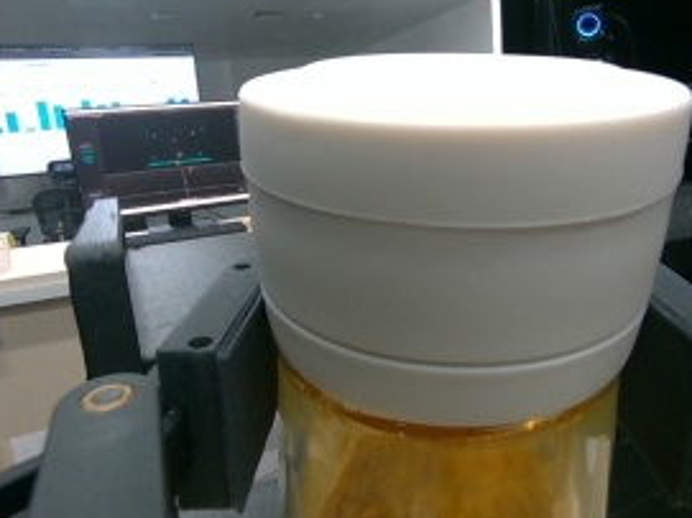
Estimate the depth separation of the spot at pixel (225, 42) relative to the white lid located at (466, 210). Give it in centimetres.
Answer: Roughly 412.3 centimeters farther from the camera.
Is the spot at pixel (601, 29) or the amber jar located at (448, 478) the nearer one?
Answer: The amber jar located at (448, 478) is nearer the lens.
How far does the spot at pixel (361, 261) lie from the point of view of this shot (centimetres)?
Answer: Somewhere near 5.4 centimeters.
How long would a straight line from the spot at pixel (509, 463) to the white lid located at (466, 210) be (centimetres)?
Answer: About 3.2 centimeters.
Estimate the distance that separates the amber jar located at (448, 478) and the spot at pixel (225, 42). Give it in centimetres.
Answer: I'd say 451.3 centimeters.
How far away from the viewer does the spot at pixel (509, 463) sit (centimetres)?
Answer: 6.2 centimeters.
